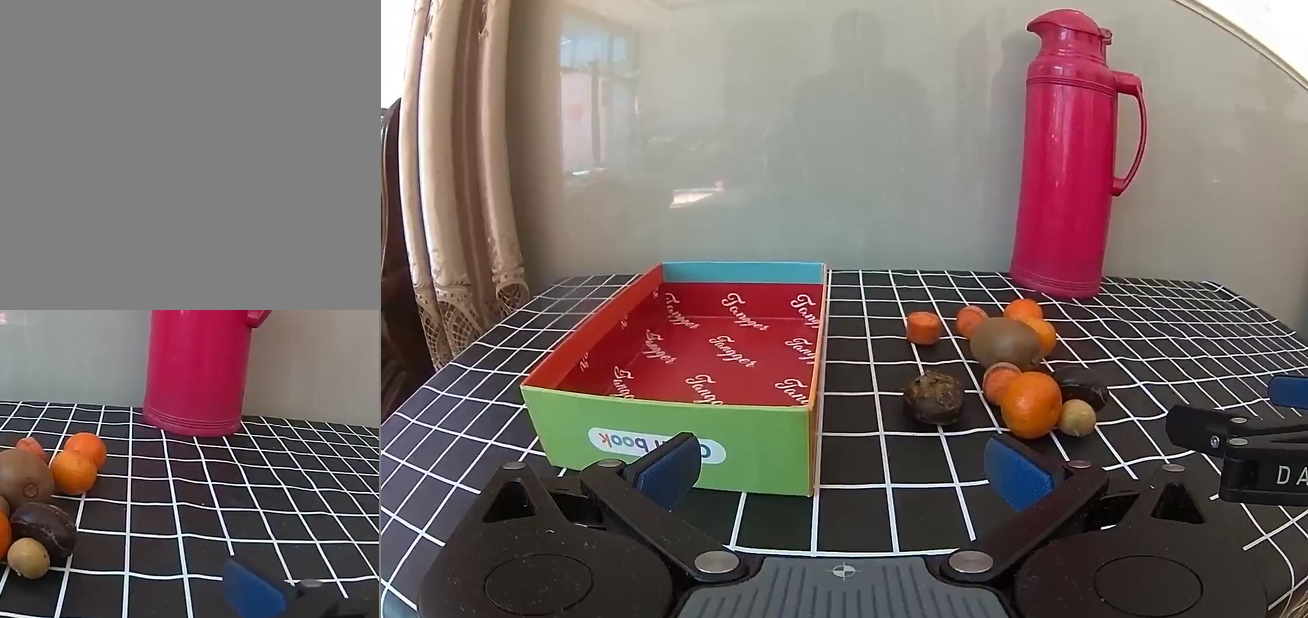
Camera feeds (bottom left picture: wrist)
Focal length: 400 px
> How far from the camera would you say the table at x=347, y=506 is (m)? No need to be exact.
0.39m
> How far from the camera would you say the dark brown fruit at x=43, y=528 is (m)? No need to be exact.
0.23m
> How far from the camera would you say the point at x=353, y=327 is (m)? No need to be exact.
0.60m
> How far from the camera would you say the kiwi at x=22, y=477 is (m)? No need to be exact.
0.28m
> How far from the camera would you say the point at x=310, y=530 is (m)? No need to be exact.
0.34m
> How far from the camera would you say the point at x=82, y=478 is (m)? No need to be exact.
0.32m
